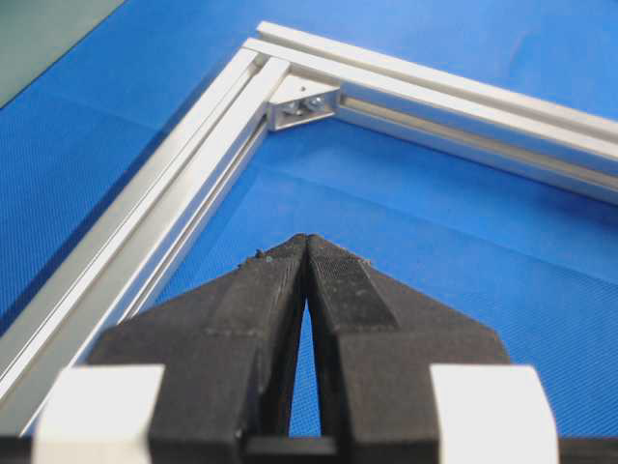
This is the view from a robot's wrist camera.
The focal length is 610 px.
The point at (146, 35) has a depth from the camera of 13.9 inches.
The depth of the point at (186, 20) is 14.4 inches.
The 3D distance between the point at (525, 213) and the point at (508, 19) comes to 6.6 inches.
